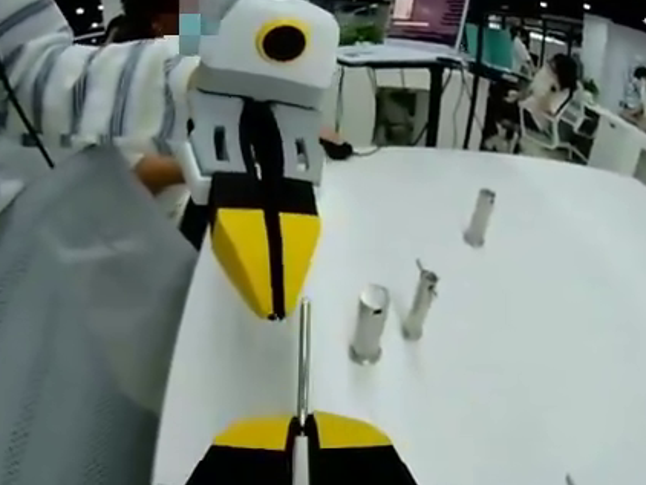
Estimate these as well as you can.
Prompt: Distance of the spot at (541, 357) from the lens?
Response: Measured from the camera, the spot at (541, 357) is 8.7 in away.

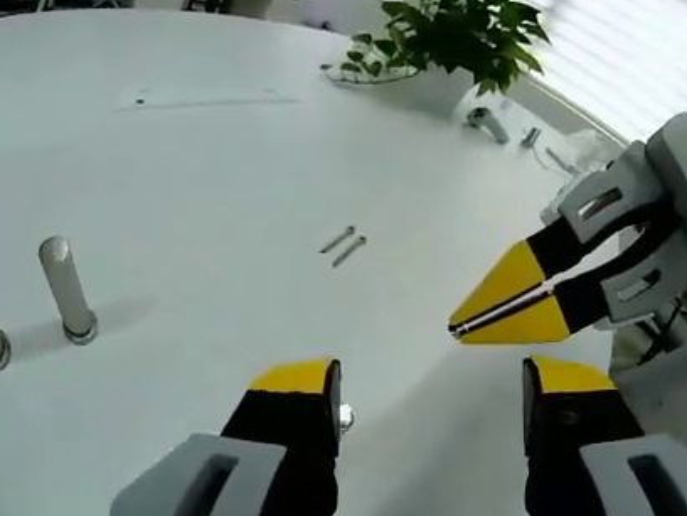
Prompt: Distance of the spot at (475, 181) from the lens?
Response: Measured from the camera, the spot at (475, 181) is 21.3 in away.

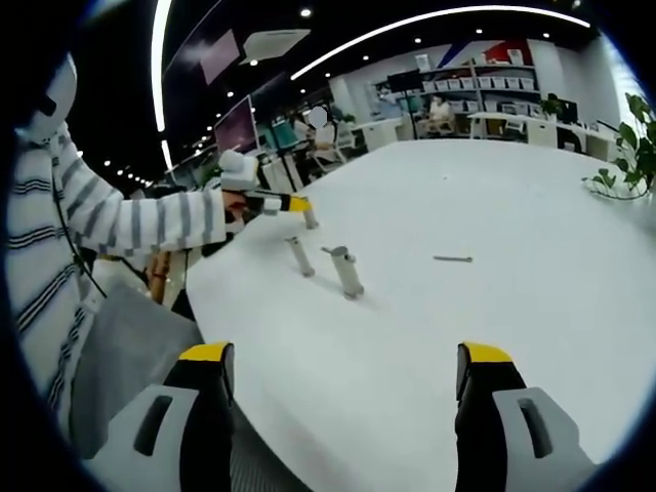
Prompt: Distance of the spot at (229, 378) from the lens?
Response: Measured from the camera, the spot at (229, 378) is 3.3 in away.

